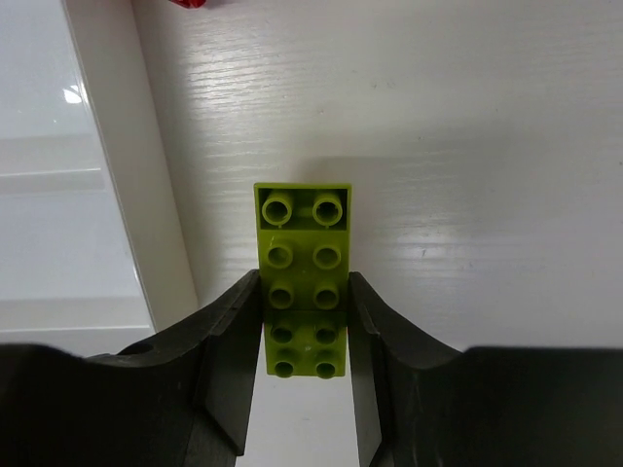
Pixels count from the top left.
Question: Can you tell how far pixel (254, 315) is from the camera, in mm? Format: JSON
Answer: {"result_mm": 124}

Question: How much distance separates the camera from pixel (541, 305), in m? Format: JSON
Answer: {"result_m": 0.178}

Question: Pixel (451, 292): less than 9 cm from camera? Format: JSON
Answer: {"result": false}

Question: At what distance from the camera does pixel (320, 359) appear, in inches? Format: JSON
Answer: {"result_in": 5.6}

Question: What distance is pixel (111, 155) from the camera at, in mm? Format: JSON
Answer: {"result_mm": 120}

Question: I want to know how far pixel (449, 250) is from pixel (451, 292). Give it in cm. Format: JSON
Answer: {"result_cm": 2.2}

